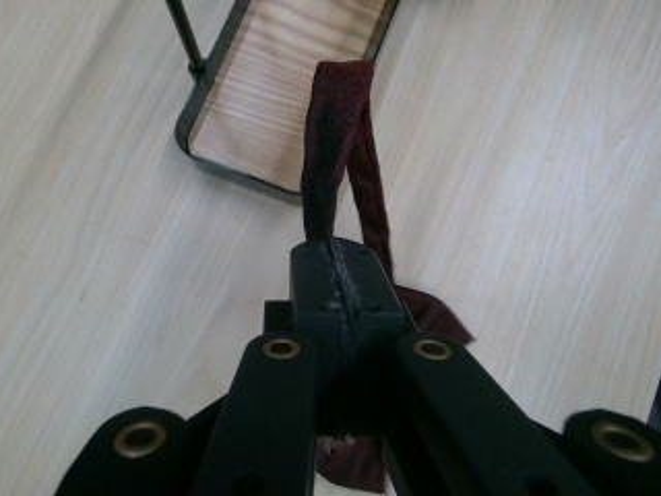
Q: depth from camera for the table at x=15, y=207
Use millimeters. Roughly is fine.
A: Approximately 279 mm.
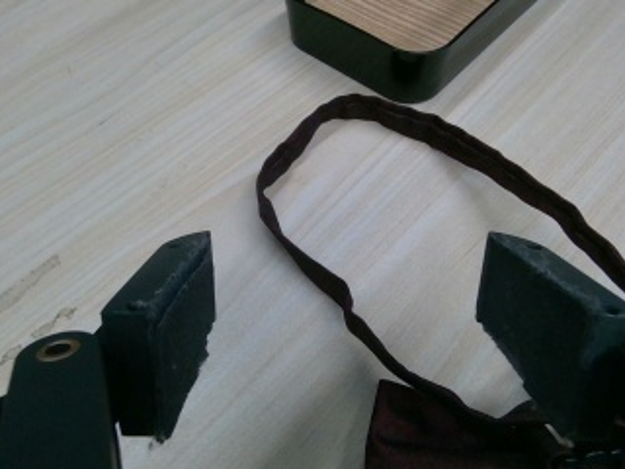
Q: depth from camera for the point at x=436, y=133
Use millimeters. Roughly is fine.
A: Approximately 197 mm.
